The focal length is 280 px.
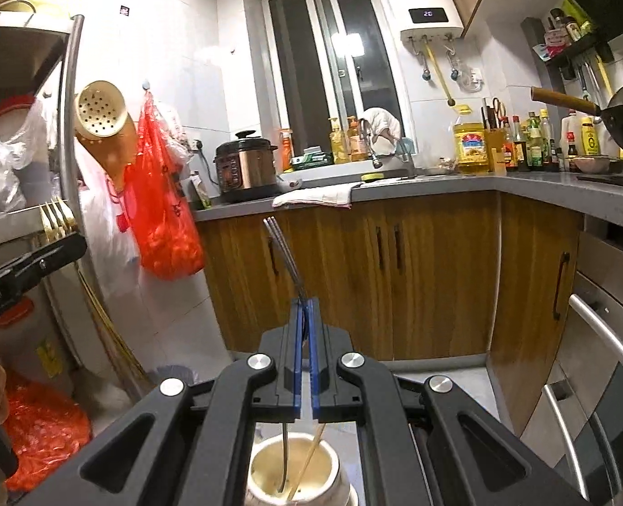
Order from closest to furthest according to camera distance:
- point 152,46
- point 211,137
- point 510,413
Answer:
1. point 510,413
2. point 152,46
3. point 211,137

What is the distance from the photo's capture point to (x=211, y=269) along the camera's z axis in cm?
117.0

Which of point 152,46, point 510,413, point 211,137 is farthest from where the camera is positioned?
point 211,137

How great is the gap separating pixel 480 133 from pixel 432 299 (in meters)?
0.779

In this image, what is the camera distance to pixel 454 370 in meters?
0.999

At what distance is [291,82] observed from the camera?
1.509 m

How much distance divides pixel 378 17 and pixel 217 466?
1.965 metres

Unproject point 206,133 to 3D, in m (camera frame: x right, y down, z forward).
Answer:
(-0.521, -0.594, 1.225)

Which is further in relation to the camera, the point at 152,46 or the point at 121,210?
the point at 152,46

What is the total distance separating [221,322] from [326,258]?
0.623 meters

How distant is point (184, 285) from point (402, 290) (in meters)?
0.860

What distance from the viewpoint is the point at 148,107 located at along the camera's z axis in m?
0.813

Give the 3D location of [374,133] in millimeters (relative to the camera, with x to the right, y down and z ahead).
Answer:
(284, -526, 1127)

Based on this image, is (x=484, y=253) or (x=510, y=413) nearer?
(x=510, y=413)

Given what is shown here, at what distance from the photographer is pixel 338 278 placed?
3.335 feet

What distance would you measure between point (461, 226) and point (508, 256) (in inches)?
7.66

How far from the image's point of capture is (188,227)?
915mm

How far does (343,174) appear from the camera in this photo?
1.438m

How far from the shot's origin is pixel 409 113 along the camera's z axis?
1.320 meters

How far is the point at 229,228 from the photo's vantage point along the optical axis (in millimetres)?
1082

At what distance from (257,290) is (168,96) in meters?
0.948

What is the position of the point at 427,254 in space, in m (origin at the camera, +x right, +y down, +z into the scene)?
(0.397, 0.009, 0.897)

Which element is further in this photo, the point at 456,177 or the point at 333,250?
the point at 333,250
